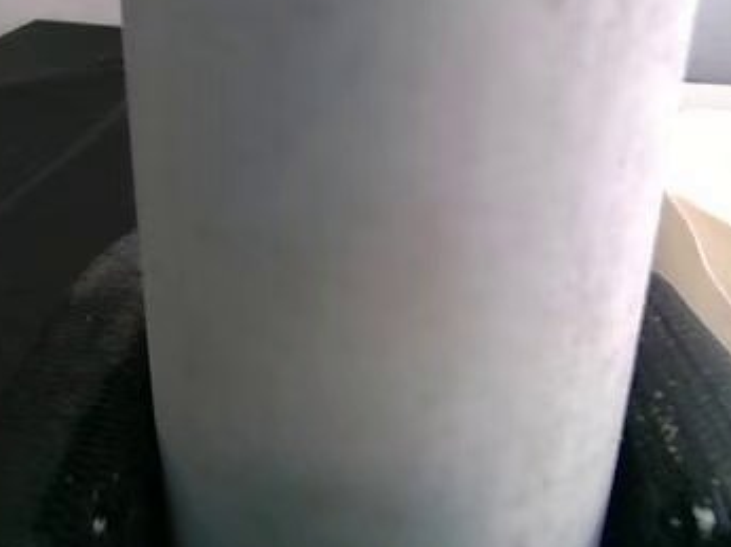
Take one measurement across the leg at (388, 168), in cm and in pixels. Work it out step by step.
Physical size ~ 3.5 cm
Edge pixels: (134, 168), (662, 168)
Size in the image = 662 - 134 = 528 px
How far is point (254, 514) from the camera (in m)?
0.058
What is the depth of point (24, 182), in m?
0.537
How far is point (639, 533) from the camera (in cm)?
6.1
